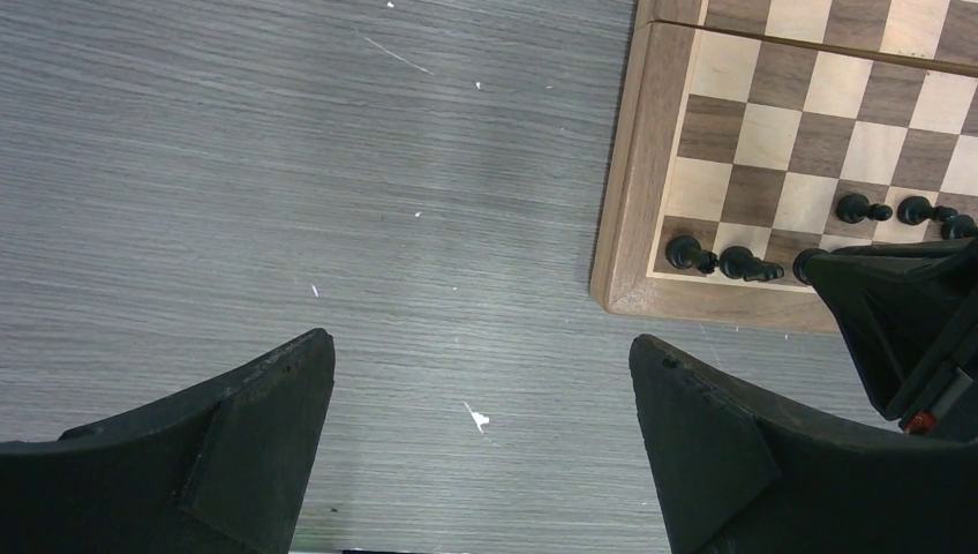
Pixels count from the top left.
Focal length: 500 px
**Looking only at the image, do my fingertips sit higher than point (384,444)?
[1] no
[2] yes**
[2] yes

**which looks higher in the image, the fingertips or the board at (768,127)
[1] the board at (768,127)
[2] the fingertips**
[1] the board at (768,127)

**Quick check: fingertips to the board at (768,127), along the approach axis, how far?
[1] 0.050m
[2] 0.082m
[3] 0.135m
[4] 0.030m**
[3] 0.135m

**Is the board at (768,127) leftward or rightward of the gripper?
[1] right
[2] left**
[1] right

